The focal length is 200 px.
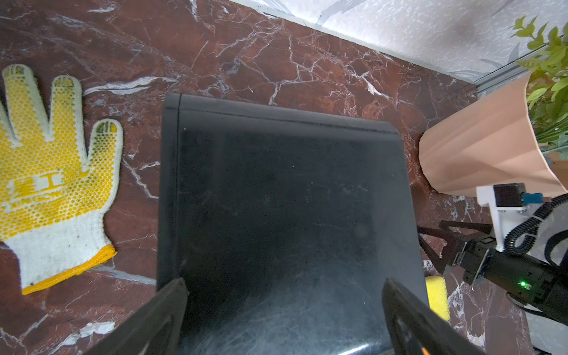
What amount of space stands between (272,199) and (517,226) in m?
0.367

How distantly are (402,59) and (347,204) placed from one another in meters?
0.542

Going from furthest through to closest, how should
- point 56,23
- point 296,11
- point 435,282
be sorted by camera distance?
1. point 296,11
2. point 435,282
3. point 56,23

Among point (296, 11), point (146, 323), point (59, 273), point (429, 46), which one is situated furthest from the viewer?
point (429, 46)

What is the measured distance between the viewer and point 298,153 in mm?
137

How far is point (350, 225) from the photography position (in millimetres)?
142

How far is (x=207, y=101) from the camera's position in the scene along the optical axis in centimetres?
12.3

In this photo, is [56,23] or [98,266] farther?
[56,23]

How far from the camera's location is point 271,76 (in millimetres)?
358

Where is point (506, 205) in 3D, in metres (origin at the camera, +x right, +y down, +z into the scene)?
(0.321, 0.038, 0.284)

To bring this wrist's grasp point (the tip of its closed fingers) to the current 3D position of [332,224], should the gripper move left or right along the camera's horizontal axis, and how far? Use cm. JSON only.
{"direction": "right", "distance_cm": 3.4}

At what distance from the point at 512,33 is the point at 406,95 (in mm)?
309

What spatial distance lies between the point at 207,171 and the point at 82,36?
319mm

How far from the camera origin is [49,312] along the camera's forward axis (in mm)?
209

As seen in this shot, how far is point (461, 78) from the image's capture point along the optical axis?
0.602 metres

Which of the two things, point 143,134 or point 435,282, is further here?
point 435,282

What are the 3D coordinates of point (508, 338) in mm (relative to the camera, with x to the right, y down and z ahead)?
(532, 357, 467)

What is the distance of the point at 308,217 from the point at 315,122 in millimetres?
65

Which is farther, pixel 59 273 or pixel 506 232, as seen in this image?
pixel 506 232

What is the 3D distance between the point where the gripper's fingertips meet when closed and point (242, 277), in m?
0.027

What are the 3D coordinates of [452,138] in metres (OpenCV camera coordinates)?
(0.332, -0.070, 0.387)

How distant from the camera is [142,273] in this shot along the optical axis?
24.3cm

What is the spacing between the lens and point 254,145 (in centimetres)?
12.6

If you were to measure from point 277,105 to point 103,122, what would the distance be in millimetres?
246

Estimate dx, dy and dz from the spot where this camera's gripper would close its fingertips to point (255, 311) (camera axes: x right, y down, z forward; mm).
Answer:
(-15, 19, 14)

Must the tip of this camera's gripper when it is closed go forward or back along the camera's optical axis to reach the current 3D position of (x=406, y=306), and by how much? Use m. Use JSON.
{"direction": "back", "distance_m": 0.020}

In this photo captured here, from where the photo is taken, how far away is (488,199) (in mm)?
299
